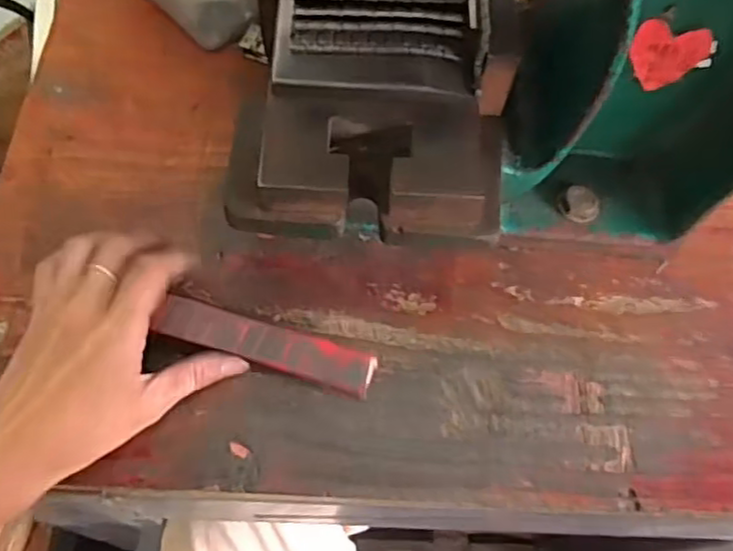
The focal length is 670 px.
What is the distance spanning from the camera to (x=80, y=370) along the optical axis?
0.999ft

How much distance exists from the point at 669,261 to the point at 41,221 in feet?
1.242

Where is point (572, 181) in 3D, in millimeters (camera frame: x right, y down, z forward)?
(125, -57, 407)

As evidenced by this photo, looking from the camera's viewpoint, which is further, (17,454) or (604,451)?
(604,451)

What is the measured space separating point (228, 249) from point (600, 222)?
0.224m

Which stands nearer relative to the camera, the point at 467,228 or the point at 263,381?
the point at 467,228

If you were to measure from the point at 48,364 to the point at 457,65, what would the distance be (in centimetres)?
23.6

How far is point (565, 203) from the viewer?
39.4 centimetres

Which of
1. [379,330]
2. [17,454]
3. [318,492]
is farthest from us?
[379,330]

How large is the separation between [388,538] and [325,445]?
22.13 inches

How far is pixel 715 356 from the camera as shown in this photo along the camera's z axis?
0.387 metres

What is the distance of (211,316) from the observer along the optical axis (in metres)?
0.352

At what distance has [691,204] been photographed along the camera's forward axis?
1.284 ft

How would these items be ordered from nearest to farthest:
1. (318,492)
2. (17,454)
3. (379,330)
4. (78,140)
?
(17,454), (318,492), (379,330), (78,140)

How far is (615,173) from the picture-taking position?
40.4 centimetres

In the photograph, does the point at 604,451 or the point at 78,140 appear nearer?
the point at 604,451

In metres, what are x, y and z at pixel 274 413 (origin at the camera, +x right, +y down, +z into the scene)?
(-0.049, 0.073, 0.356)

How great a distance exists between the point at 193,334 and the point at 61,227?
12.1cm

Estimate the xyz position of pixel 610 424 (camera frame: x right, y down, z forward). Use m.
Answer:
(0.132, 0.081, 0.363)

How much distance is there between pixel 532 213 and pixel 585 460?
0.141 metres

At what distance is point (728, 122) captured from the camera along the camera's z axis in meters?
0.366

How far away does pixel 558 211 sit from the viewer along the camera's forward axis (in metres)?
0.396

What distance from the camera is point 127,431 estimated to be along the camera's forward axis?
0.326 meters
